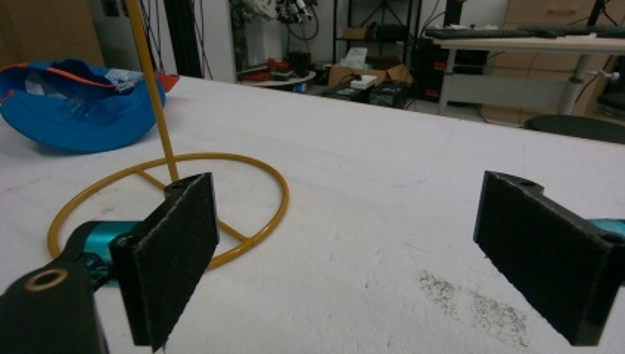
**Which one is less deep in the scene, the spot at (270, 73) or the cap at pixel (78, 103)?
1) the cap at pixel (78, 103)
2) the spot at (270, 73)**
1)

**How far apart are the cap at pixel (78, 103) and the spot at (201, 307) in real space, point to point?
1) 685 mm
2) 387 mm
3) 219 mm**
2)

**How far does the camera sit from the spot at (513, 44)?
1) 1180 mm
2) 736 mm
3) 459 mm
4) 1891 mm**
1)

**In this picture, how far from the camera is the spot at (535, 55)?
1) 2052 mm
2) 1063 mm
3) 3960 mm**
1)

**Where along the depth axis is the spot at (420, 155), counting from the camera?
1) 144 mm
2) 301 mm**
2)

